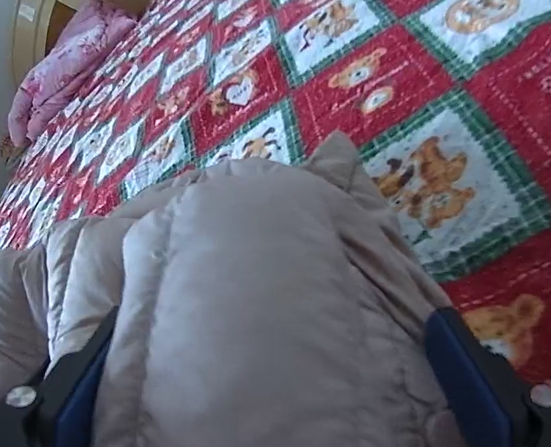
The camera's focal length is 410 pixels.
<question>whether the surface at [354, 337] is farther from the viewer than the surface at [338, 51]</question>
<answer>nope</answer>
<question>depth check: the surface at [421, 43] vs the surface at [187, 7], which is farther</question>
<answer>surface at [187, 7]</answer>
<question>The surface at [250, 48] is it farther from camera than the surface at [64, 151]?</question>
<answer>nope</answer>
<question>How far away from the viewer does the surface at [328, 309] sit? Give it in mm. A rough figure will do. Just the number.</question>
<answer>91</answer>
